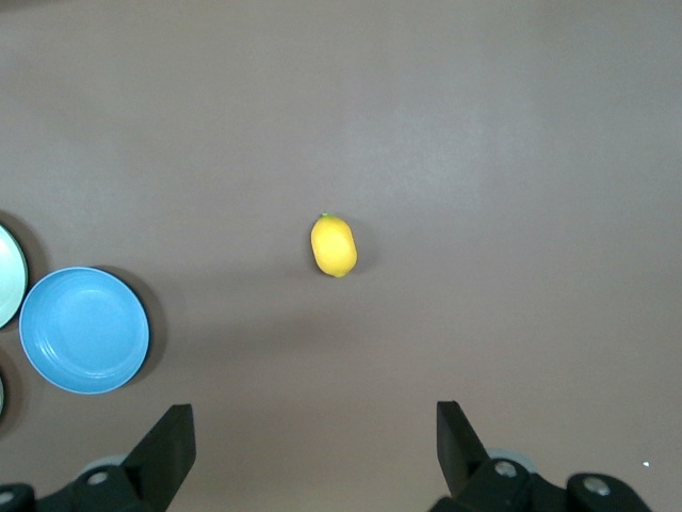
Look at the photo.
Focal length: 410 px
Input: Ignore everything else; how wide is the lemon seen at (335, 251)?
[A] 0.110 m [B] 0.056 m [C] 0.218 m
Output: B
